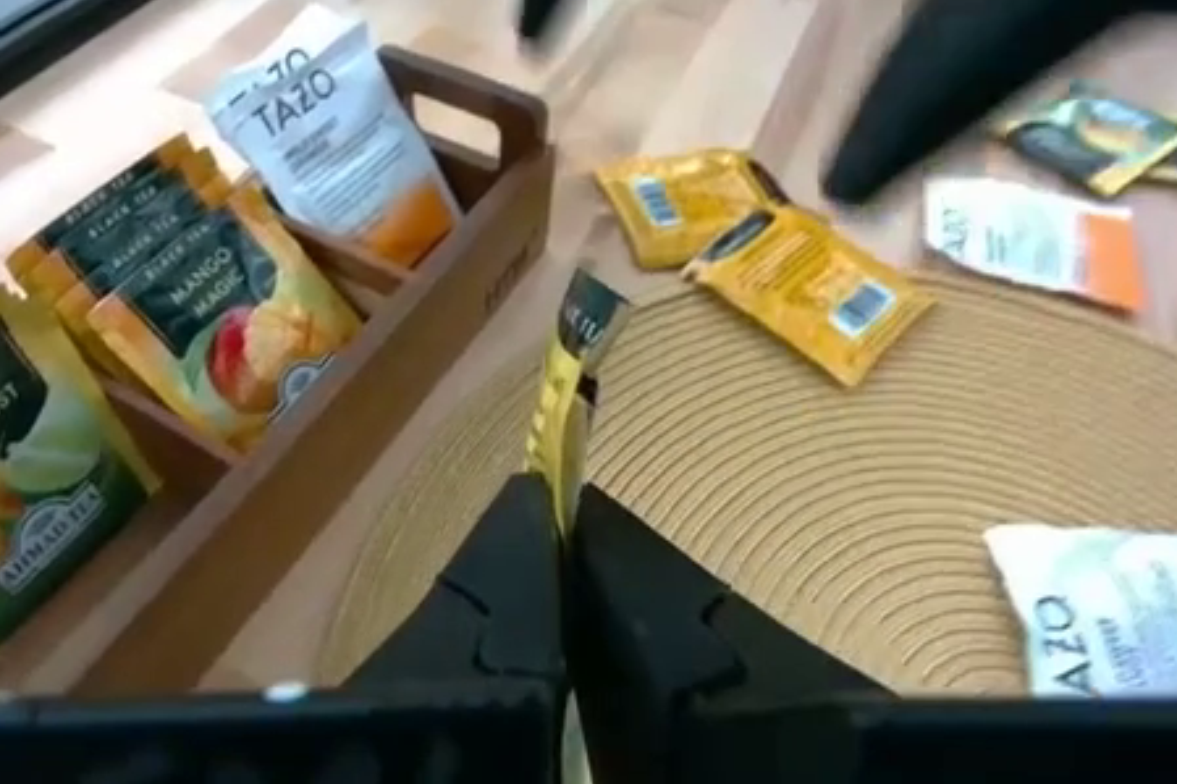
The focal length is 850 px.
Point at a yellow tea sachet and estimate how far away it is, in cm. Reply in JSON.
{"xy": [834, 300], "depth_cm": 31.1}
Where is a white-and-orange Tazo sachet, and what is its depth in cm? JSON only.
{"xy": [1026, 234], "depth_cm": 34.5}
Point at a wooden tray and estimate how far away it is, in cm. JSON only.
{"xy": [124, 638], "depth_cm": 18.6}
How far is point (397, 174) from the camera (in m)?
0.304
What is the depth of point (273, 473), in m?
0.214
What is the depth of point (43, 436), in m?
0.209
